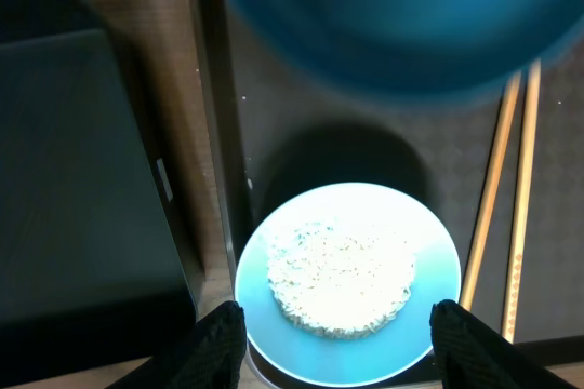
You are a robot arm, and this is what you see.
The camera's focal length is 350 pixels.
up or down, end-effector frame, gripper line to the blue plate @ column 331, row 362, how far
Answer in a sentence.
From the hand camera's perspective, the blue plate @ column 331, row 362 is offset from the gripper centerline by 114 mm down.
Give the lateral move that would center the gripper on the blue plate @ column 331, row 362. Answer in a sentence.
The side-to-side move that centers the gripper on the blue plate @ column 331, row 362 is 2 mm to the left.
Along the approach axis only, how far from the fingertips to the blue plate @ column 331, row 362? Answer in a sentence.
The forward offset of the blue plate @ column 331, row 362 from the gripper's fingertips along the gripper's pointing direction is 77 mm.
